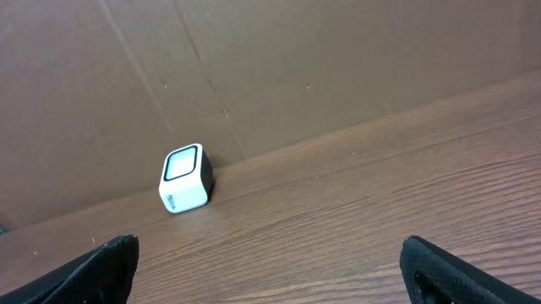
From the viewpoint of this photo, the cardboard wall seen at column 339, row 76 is 579 mm away.
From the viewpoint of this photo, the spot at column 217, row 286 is 343 mm away.
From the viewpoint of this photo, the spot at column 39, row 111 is 662 mm away.
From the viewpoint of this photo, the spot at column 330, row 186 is 448 mm away.
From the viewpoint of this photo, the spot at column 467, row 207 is 316 mm away.
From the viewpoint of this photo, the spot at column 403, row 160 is 438 mm away.
